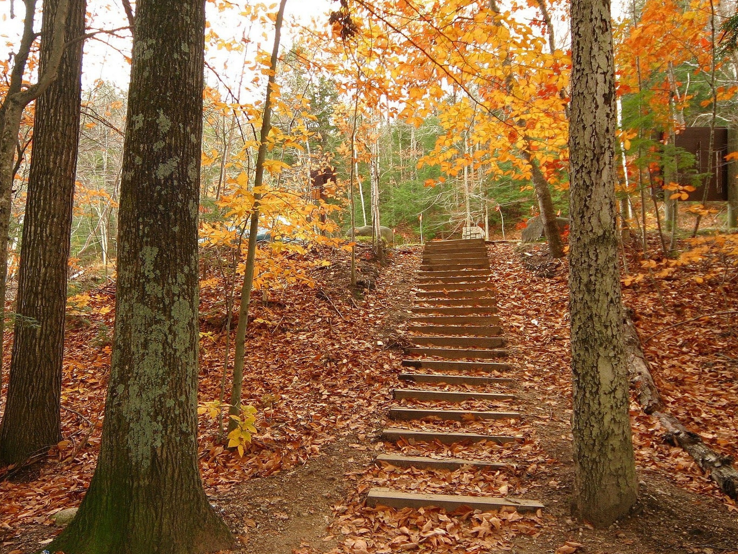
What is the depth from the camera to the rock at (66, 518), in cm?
356.8
